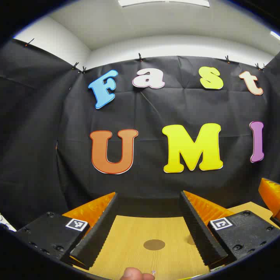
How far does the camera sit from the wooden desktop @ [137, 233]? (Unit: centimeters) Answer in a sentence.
Relative to the camera, the wooden desktop @ [137, 233] sits at a depth of 46.8 cm.

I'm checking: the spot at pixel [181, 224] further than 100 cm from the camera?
no

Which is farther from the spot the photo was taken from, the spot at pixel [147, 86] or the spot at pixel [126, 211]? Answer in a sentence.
Measured from the camera, the farther of the spot at pixel [147, 86] and the spot at pixel [126, 211] is the spot at pixel [147, 86].

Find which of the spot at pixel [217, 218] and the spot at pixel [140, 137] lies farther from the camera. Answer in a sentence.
Comparing the spot at pixel [140, 137] and the spot at pixel [217, 218], the more distant object is the spot at pixel [140, 137].

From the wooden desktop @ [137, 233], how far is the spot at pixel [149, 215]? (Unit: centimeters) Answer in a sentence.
The vector from the wooden desktop @ [137, 233] to the spot at pixel [149, 215] has a length of 21.5 cm.

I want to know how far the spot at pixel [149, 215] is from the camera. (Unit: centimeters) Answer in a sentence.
From the viewpoint of this photo, the spot at pixel [149, 215] is 66.7 cm away.

